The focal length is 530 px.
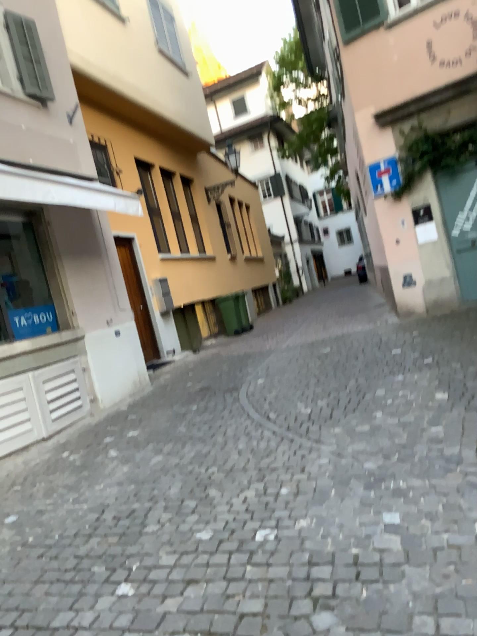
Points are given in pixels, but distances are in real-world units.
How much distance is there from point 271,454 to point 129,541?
128cm

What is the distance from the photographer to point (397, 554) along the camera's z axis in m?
2.35

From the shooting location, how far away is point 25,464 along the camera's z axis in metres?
4.72

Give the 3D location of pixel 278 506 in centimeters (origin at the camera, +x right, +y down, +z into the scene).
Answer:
(23, 112, 300)

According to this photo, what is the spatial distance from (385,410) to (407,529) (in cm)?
173

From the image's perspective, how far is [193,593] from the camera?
2.27 meters

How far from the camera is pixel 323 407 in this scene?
4605 millimetres

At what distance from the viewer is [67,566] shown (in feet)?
9.12

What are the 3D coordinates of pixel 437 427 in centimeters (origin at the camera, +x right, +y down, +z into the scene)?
(136, 79, 357)

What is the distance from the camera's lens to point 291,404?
4789 millimetres

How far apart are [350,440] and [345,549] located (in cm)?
140

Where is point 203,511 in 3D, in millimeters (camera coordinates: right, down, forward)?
(-197, 1180, 3094)

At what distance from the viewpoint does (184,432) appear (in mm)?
4605

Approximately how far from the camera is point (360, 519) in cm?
269

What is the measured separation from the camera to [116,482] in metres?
3.83

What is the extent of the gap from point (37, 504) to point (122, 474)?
0.61 meters
